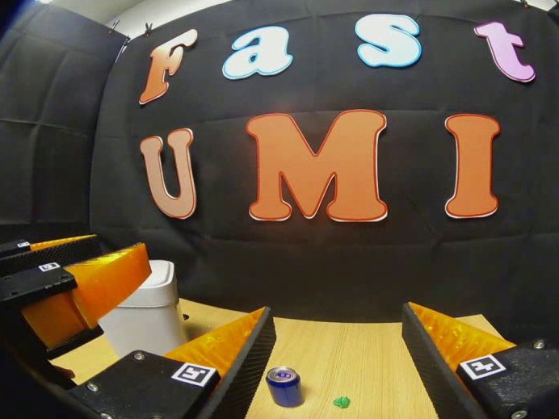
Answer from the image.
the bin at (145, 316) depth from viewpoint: 42 centimetres
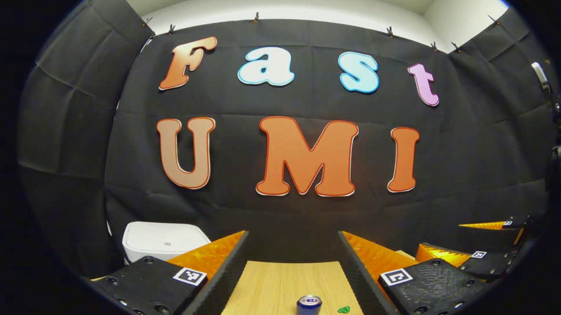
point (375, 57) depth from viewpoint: 70 centimetres
